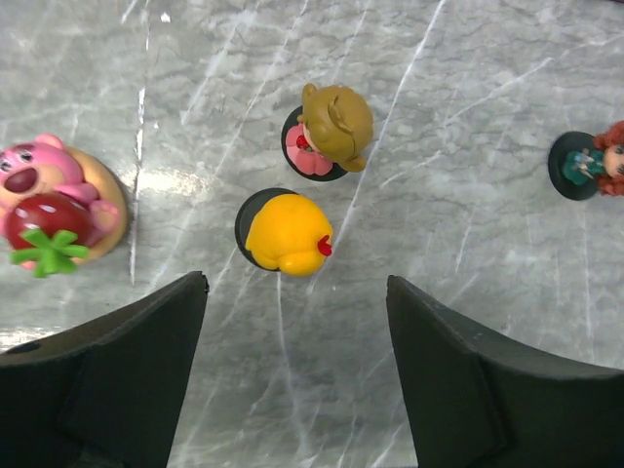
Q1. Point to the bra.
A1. not in frame

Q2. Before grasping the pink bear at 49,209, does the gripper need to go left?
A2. yes

